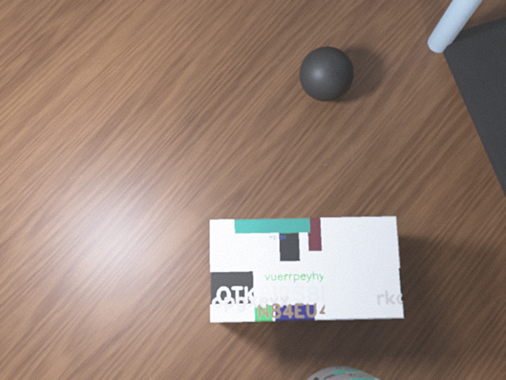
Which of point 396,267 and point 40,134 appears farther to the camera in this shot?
point 40,134

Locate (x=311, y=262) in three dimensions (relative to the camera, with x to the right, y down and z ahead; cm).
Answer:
(3.8, 4.7, 37.4)

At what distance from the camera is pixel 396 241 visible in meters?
0.377

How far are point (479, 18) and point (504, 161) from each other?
130mm

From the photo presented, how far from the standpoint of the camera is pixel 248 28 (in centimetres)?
49.0

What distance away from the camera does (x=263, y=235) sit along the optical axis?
0.377 metres

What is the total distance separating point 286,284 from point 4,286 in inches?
8.77

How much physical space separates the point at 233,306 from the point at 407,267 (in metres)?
0.154

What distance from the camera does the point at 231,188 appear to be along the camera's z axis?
459 mm

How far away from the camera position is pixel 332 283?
0.371 meters

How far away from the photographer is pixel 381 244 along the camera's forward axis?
37.7 centimetres

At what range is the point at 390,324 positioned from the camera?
0.437 metres

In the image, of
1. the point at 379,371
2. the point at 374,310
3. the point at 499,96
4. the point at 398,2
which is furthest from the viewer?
the point at 398,2

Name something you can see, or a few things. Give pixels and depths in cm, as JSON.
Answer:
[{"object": "ball", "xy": [326, 74], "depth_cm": 43.7}]

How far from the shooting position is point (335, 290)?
14.56 inches

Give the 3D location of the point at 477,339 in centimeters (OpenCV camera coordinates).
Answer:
(16.8, 11.2, 43.5)

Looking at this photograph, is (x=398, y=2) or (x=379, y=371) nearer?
(x=379, y=371)

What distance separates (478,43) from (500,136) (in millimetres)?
80
